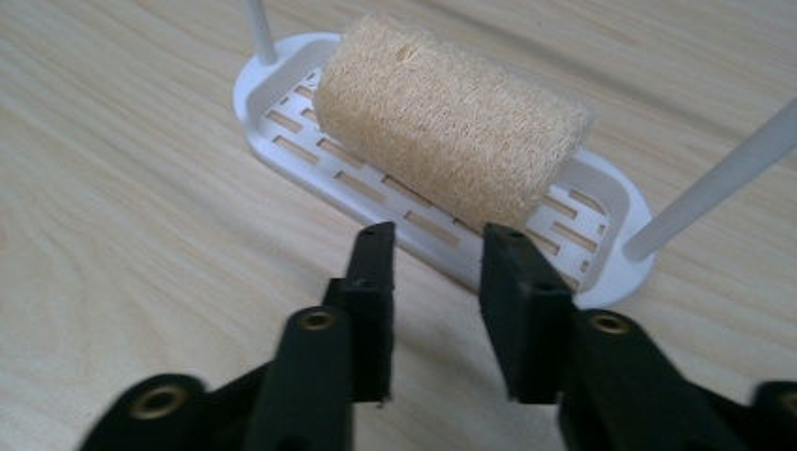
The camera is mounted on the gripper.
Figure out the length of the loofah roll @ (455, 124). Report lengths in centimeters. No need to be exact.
It measures roughly 8 centimeters.
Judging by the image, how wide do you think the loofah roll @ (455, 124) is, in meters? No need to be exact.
About 0.04 meters.
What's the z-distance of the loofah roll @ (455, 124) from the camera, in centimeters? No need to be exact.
12 centimeters, roughly.
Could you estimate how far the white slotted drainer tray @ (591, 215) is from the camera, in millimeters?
I'd say 154 millimeters.
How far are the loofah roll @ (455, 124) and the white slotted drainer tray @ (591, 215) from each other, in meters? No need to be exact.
Straight line: 0.07 meters.
